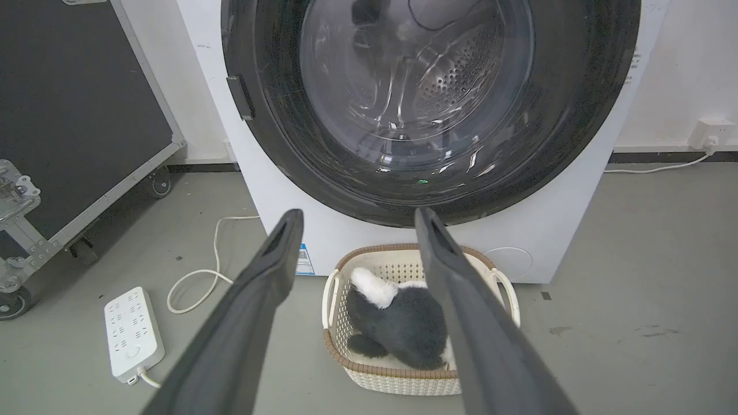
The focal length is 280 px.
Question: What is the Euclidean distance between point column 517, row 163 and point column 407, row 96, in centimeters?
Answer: about 18.9 cm

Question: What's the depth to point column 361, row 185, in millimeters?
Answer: about 454 mm

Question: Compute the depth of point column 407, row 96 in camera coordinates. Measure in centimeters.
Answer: about 43.6 cm

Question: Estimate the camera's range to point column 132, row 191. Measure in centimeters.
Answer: about 115.4 cm

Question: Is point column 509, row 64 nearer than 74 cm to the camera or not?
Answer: yes

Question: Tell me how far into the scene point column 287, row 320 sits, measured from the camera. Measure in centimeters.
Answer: about 62.2 cm

